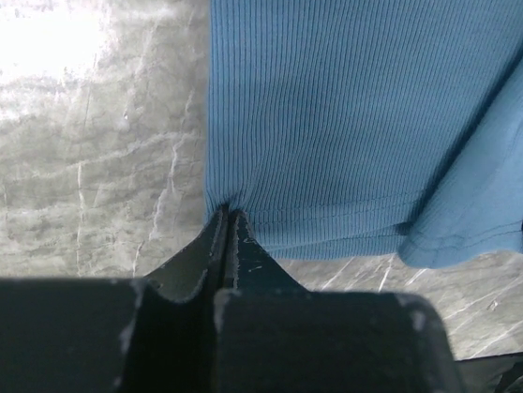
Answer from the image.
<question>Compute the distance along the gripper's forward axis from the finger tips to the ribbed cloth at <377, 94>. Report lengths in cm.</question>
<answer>2.4 cm</answer>
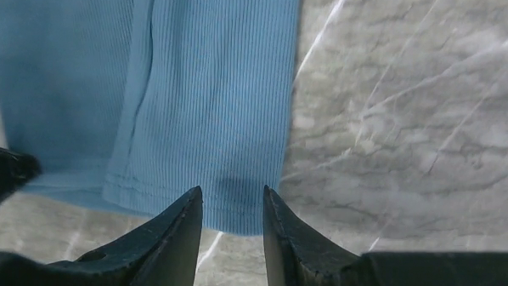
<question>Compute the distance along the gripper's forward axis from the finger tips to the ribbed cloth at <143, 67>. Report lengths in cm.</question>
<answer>6.3 cm</answer>
